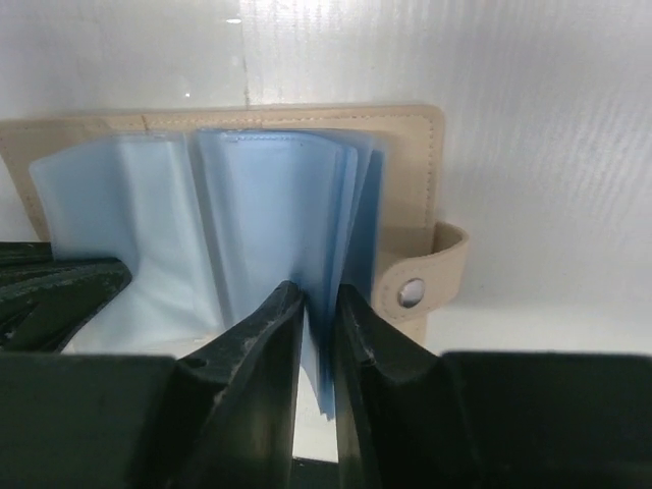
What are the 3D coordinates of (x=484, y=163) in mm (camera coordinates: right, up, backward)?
(54, 26, -134)

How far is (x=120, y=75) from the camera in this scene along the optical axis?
0.135m

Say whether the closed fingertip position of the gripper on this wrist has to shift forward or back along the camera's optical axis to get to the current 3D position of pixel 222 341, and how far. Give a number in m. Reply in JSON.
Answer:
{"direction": "back", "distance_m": 0.063}

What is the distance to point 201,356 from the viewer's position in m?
0.076

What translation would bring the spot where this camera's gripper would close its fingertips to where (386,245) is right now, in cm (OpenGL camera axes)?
(2.6, 1.7, -0.2)

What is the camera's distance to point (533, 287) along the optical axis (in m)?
0.154

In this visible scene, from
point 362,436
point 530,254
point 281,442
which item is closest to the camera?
point 362,436

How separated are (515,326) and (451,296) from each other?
0.046 meters

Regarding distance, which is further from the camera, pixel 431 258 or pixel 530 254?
pixel 530 254

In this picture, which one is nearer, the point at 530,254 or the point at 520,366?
the point at 520,366

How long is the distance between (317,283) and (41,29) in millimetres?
125

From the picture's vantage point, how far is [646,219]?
13.6cm

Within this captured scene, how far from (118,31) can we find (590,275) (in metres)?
0.186

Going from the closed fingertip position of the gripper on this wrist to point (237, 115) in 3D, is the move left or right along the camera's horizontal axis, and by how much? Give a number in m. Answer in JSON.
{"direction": "left", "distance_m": 0.027}

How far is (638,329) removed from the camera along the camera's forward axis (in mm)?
157

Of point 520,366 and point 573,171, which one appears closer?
point 520,366

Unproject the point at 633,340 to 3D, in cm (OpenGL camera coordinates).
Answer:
(12.5, -4.0, -16.0)

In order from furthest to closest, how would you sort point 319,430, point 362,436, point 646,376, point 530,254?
point 319,430 → point 530,254 → point 362,436 → point 646,376

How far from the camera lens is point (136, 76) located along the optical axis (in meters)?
0.135

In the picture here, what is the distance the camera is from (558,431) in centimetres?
3.0

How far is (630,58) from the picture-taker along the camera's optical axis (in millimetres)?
114

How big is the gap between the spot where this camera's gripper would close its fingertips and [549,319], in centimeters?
9.5

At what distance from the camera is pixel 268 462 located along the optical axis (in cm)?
6.9

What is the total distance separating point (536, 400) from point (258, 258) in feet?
0.429

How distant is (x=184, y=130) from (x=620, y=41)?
0.452 feet

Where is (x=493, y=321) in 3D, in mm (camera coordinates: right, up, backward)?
(70, -33, -164)

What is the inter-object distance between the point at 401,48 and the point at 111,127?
0.342ft
